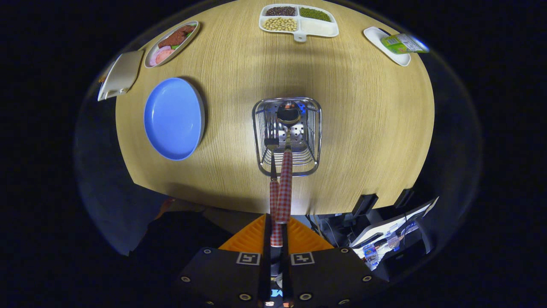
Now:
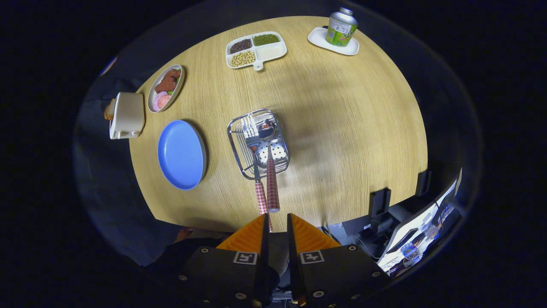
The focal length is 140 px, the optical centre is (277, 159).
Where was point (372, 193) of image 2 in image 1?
[362, 195]
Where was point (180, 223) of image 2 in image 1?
[160, 191]
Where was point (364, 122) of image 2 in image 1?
[384, 132]
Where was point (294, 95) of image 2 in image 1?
[330, 81]
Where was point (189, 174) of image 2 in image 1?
[177, 140]
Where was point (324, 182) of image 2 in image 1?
[327, 176]
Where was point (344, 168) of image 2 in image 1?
[349, 168]
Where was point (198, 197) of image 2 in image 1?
[186, 168]
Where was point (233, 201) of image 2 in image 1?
[226, 178]
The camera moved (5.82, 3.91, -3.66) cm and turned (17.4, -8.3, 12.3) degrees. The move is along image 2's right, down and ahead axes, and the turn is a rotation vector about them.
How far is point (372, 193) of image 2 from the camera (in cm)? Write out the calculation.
In image 1: (362, 195)
Lens distortion: too large to triangulate
Estimated depth: about 25.7 cm
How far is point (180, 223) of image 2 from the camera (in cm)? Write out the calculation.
In image 1: (160, 191)
Lens distortion: too large to triangulate
Estimated depth: about 39.4 cm
